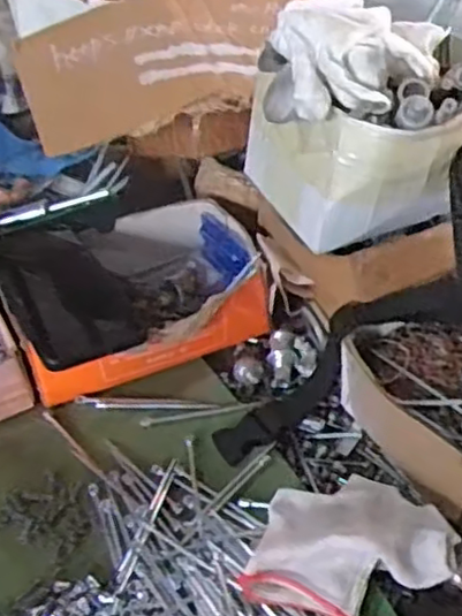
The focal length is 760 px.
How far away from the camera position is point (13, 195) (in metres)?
0.69

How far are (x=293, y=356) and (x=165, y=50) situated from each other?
0.864 feet

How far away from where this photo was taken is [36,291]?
592mm

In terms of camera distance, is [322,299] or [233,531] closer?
[233,531]

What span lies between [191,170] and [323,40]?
318 millimetres

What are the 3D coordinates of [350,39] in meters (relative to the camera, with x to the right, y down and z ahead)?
(0.069, -0.155, 0.442)

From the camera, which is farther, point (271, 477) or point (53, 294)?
point (53, 294)

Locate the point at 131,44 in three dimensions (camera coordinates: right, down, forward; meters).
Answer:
(-0.080, -0.212, 0.611)

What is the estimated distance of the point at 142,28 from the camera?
24.78 inches

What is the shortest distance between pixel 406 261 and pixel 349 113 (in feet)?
0.37

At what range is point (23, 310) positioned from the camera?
582mm

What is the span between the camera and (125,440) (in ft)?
1.74

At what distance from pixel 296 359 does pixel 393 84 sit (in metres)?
0.21

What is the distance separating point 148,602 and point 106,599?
0.081ft

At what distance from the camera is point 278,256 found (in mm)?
578

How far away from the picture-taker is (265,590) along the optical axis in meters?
0.41

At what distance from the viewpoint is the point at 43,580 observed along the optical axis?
1.474ft

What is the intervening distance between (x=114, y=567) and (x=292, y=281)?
9.61 inches

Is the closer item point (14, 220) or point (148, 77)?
point (148, 77)

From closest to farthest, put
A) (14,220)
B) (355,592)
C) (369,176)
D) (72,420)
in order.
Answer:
(355,592), (369,176), (72,420), (14,220)

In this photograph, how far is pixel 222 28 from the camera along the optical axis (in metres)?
0.63

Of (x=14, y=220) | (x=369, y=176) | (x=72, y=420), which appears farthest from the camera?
(x=14, y=220)

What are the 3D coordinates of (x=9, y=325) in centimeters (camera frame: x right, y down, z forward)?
(-16.6, 1.3, 56.5)
